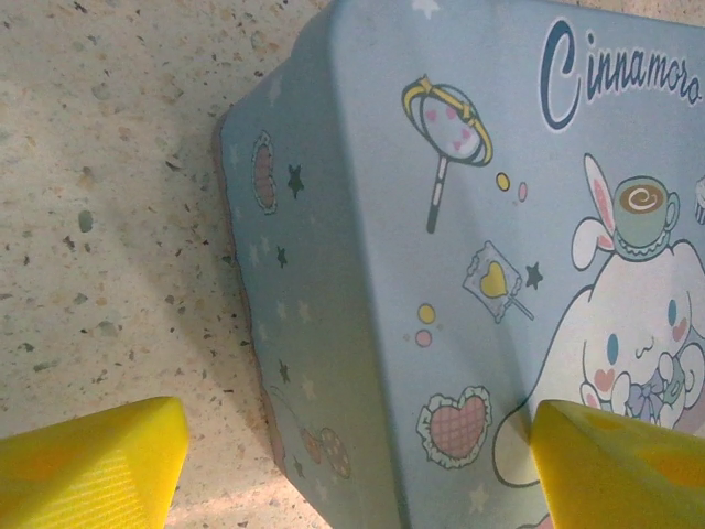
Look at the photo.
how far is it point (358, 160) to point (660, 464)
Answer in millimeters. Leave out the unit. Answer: 68
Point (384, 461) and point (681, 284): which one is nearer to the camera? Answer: point (384, 461)
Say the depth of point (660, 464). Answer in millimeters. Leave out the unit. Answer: 68
